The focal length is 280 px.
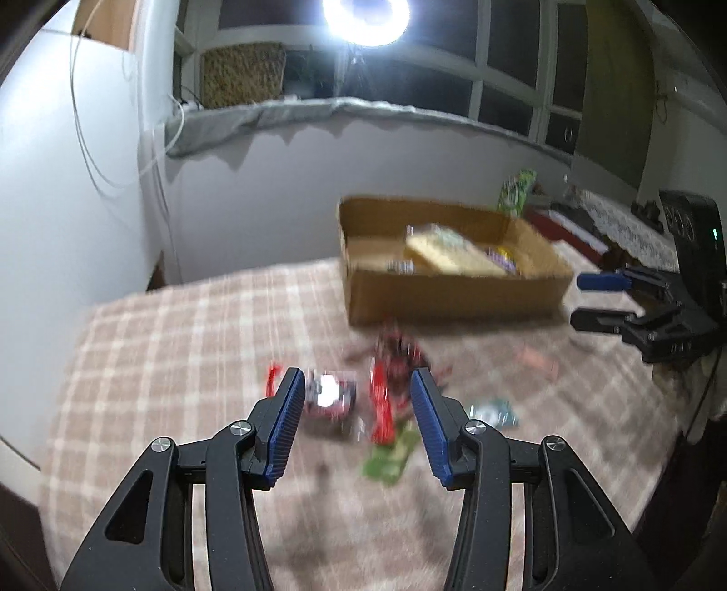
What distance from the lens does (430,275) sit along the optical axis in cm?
21.6

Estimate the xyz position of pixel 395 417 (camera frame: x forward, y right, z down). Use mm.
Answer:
(186, 26, 81)

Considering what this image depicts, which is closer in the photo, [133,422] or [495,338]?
[133,422]

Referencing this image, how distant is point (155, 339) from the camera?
0.215 metres

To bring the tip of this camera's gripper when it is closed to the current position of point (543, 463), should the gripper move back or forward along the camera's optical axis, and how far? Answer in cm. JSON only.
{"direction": "back", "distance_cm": 7.6}

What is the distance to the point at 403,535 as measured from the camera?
0.118 meters

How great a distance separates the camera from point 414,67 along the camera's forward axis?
3.674 feet

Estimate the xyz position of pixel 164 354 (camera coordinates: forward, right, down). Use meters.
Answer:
(0.205, -0.175, 0.047)

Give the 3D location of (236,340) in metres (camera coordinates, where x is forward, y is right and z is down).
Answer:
(0.229, -0.108, 0.033)

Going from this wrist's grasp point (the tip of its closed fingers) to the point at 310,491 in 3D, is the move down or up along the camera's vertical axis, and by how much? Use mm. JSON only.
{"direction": "down", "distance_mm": 78}

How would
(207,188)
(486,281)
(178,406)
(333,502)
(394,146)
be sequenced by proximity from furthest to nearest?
(394,146) → (207,188) → (486,281) → (178,406) → (333,502)

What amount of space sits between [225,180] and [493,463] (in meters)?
0.705

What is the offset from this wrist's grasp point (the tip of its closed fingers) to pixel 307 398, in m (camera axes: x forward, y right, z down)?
(0.034, -0.031, 0.024)

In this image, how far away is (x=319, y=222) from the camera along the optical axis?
2.399 feet

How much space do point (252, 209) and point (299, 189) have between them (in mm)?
128

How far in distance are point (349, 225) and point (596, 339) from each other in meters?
0.359

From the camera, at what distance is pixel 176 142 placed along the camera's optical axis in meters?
0.451

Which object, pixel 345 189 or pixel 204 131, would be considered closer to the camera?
pixel 204 131

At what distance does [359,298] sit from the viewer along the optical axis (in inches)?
9.04

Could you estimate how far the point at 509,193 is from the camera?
85.8 cm

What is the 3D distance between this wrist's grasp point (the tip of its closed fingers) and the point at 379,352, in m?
0.069

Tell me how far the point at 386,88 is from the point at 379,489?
1632 millimetres

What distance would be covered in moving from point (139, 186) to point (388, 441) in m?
0.666

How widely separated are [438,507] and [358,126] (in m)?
0.737

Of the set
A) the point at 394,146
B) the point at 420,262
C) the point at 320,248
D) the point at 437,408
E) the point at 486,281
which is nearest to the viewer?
the point at 437,408

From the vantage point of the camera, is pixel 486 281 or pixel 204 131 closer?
pixel 486 281

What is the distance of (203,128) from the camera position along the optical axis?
466mm
